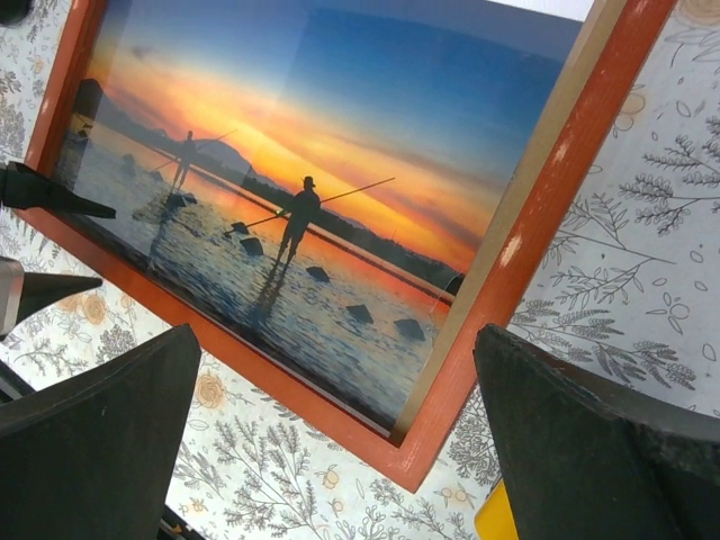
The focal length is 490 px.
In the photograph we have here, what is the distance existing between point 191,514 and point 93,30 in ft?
1.400

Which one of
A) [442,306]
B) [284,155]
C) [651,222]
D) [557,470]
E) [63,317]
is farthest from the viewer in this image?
[63,317]

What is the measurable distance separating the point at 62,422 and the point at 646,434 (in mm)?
88

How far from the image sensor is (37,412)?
7.8 cm

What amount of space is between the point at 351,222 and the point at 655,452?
10.72 inches

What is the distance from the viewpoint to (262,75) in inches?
13.98

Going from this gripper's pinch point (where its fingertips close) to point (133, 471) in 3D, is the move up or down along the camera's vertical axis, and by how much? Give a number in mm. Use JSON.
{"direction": "down", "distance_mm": 23}

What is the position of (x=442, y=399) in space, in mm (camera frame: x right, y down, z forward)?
(48, 76, 284)

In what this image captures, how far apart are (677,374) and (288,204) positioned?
25.6 cm

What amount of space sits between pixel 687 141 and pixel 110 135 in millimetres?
423

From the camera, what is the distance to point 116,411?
0.093 metres

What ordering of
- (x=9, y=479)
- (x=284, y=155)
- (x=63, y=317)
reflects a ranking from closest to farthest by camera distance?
(x=9, y=479)
(x=284, y=155)
(x=63, y=317)

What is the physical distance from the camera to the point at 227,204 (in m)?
0.368

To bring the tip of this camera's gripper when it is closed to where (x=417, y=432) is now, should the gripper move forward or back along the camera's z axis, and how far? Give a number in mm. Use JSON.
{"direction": "forward", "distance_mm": 140}

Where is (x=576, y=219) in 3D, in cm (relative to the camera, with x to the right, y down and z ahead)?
(12.1, -2.8, 27.9)

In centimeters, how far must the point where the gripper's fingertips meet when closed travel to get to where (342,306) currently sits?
18.4

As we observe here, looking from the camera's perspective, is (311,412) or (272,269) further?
(272,269)

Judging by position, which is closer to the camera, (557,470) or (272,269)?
(557,470)

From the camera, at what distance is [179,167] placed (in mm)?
387

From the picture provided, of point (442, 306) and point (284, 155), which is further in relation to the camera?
point (284, 155)

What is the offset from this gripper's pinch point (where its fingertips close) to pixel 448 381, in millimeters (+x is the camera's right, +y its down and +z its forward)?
(59, 45, 134)

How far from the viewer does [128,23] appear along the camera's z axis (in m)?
0.407

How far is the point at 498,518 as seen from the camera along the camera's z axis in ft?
0.754

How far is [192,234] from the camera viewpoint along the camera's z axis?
382 mm

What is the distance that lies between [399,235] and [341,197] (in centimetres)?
4.9

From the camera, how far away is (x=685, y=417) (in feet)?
0.261

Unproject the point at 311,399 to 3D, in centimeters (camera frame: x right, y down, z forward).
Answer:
(-3.3, 8.6, 31.8)
